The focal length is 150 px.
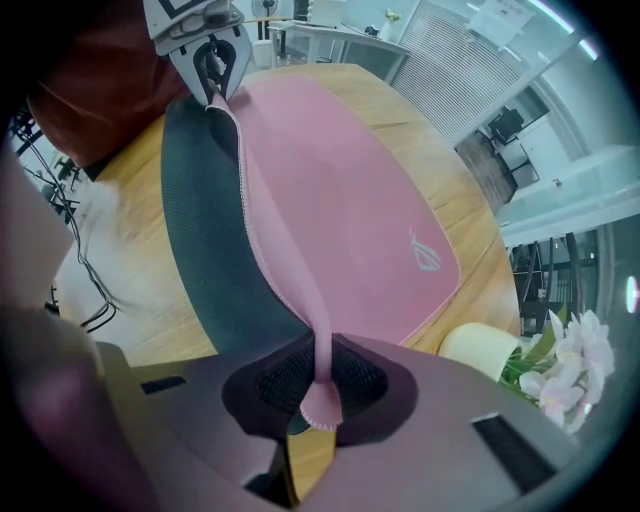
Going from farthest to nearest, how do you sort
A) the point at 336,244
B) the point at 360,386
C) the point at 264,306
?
the point at 336,244, the point at 264,306, the point at 360,386

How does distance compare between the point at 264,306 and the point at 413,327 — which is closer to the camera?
the point at 264,306

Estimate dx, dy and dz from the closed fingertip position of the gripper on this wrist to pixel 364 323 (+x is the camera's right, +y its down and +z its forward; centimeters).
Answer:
(4.6, 1.0, 3.1)

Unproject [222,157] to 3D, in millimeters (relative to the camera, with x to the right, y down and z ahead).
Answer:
(-115, -114, 132)

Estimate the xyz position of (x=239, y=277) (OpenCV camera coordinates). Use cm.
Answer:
(-7.5, 1.6, 12.3)

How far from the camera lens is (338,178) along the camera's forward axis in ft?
0.506

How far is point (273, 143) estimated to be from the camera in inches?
5.87

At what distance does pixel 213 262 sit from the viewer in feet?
0.400

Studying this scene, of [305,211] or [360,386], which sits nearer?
[360,386]

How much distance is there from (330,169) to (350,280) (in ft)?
0.403

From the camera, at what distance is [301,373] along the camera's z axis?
75 mm

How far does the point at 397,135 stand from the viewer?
18.2 cm

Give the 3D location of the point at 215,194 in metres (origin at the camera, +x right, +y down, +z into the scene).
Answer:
(-0.111, -0.066, 0.128)

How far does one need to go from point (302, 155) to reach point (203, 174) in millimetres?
115

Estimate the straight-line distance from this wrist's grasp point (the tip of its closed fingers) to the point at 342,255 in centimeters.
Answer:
7.2

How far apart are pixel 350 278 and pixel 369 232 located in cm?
5.2

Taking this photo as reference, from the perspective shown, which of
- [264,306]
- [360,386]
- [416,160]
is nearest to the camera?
[360,386]

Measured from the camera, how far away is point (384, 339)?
0.138m

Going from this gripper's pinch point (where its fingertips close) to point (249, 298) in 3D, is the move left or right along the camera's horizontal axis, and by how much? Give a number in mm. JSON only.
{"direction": "left", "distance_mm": 58}

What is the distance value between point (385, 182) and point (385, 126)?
118 mm

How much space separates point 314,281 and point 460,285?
197 mm

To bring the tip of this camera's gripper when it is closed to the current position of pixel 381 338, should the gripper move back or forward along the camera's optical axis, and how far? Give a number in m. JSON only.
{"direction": "forward", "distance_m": 0.032}

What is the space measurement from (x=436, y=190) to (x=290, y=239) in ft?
0.698

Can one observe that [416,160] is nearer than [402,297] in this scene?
No

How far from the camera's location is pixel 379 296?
143mm

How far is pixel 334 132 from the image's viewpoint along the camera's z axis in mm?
164

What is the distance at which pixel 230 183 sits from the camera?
0.131 metres
